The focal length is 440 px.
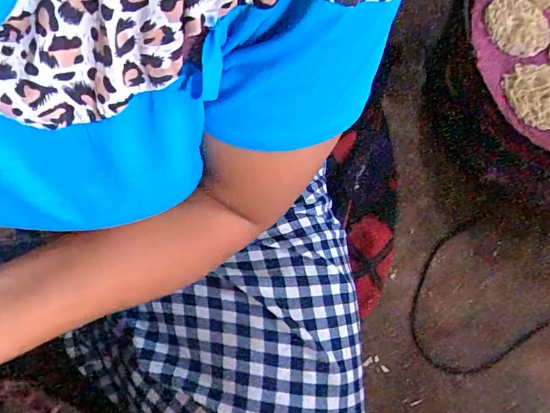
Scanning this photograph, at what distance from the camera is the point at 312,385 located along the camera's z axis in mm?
374

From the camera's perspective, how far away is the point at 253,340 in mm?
373

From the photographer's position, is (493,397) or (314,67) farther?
(493,397)

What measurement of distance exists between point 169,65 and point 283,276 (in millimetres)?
246

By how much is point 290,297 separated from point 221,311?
0.061m

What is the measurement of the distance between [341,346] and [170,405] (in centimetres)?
15.9

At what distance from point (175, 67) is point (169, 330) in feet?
0.895

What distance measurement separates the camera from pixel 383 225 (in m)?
0.560

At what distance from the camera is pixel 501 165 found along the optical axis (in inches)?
17.85

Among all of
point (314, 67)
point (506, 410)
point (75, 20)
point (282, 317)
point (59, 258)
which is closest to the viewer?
point (75, 20)

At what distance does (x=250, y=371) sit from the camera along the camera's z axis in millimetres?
368

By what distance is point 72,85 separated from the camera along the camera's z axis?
20.0cm

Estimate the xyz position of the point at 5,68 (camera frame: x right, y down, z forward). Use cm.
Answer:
(-11.8, -6.0, 19.2)

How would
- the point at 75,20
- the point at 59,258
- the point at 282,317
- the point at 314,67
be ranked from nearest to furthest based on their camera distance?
the point at 75,20 < the point at 314,67 < the point at 59,258 < the point at 282,317

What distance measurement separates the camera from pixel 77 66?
195 mm

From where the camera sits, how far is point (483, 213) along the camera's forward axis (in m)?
0.504

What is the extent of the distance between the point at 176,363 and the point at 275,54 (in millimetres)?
297

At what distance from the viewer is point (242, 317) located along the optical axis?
1.245ft

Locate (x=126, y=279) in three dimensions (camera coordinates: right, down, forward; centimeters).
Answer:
(-10.1, 4.9, 30.3)

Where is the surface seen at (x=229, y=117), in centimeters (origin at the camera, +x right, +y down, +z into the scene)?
(-2.4, -4.8, 23.6)

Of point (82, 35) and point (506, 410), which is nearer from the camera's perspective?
point (82, 35)

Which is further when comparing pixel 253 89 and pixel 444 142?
pixel 444 142

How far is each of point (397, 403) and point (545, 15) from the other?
475mm
